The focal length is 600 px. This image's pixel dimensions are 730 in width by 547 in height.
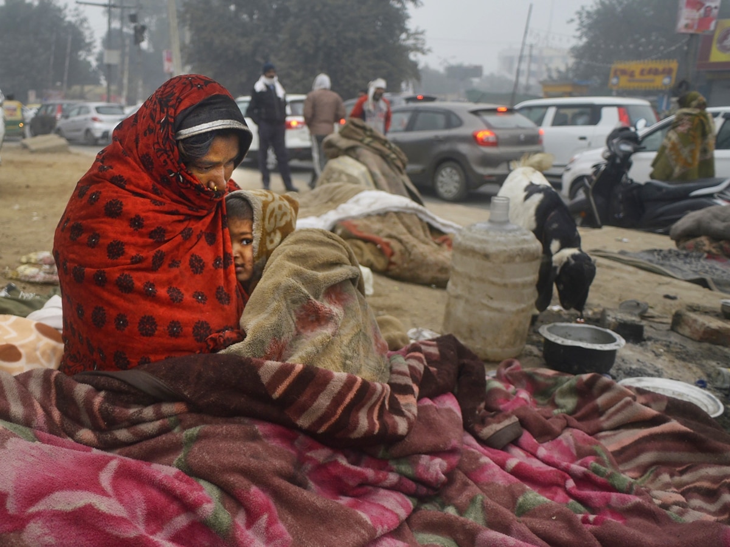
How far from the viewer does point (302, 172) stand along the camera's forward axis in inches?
504

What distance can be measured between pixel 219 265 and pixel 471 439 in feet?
3.87

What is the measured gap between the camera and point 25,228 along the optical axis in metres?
6.28

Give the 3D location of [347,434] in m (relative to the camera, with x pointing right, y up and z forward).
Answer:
(-0.06, -0.50, 1.88)

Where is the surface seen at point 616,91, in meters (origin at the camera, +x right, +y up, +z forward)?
(14.71, 10.65, 35.31)

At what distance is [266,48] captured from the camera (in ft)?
91.6

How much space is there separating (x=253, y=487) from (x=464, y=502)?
754 millimetres

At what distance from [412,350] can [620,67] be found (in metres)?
36.7

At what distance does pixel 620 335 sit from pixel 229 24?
28.2 metres

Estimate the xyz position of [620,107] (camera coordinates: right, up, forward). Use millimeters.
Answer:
(4567, 2960, 10781)

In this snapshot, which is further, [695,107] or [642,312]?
[695,107]

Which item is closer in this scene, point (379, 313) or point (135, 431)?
point (135, 431)

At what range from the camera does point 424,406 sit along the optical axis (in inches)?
91.3

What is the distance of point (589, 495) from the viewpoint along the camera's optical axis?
2.11 metres

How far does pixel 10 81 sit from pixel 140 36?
2826cm

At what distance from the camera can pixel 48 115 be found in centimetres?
2058

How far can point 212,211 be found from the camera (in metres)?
2.12

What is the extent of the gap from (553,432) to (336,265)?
1.16 metres

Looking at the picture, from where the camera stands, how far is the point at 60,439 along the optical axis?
5.22 feet

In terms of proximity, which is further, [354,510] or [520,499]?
[520,499]

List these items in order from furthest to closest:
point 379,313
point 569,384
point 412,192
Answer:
point 412,192 → point 379,313 → point 569,384

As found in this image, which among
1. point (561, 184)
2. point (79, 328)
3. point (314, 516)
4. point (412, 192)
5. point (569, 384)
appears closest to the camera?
point (314, 516)

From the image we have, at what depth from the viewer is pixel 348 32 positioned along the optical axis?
2633 cm
